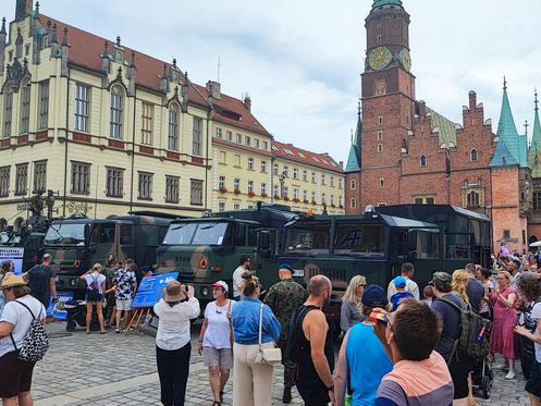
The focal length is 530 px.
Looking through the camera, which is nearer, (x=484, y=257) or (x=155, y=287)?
(x=155, y=287)

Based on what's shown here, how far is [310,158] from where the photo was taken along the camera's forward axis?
69.0 meters

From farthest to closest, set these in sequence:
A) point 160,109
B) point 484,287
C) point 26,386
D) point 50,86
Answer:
point 160,109 > point 50,86 > point 484,287 > point 26,386

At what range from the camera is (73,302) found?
14.4m

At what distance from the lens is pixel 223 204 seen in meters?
50.7

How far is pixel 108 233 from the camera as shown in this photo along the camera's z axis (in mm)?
16397

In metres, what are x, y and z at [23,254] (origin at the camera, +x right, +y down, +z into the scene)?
(-8.46, 1.75, 18.68)

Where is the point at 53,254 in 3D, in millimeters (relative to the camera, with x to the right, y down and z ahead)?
(-6412, 1517, 16113)

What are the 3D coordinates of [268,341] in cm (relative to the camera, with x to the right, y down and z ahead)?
(-2, 147, 570)

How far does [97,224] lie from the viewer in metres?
16.3

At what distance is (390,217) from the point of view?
10716 millimetres

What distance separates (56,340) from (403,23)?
6524 cm

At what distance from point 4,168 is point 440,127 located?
175ft

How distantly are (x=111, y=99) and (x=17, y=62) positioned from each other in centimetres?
725

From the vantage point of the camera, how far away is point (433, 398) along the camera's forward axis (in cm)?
256

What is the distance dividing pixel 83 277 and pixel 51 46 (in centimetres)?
2834

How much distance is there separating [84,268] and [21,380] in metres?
10.5

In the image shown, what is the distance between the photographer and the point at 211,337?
22.3 ft

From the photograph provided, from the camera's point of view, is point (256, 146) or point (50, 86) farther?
point (256, 146)

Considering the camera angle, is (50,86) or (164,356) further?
(50,86)

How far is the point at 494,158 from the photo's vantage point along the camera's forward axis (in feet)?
195

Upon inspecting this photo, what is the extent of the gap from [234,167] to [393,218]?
42.1 m

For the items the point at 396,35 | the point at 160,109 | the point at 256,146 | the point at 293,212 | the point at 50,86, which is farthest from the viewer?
the point at 396,35
